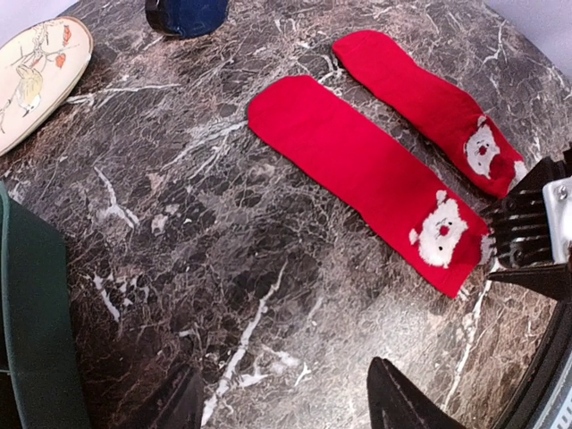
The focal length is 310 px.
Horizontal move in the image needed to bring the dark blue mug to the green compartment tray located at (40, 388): left.
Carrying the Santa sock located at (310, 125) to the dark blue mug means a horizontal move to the left in the frame.
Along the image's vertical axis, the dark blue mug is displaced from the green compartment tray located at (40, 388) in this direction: up.
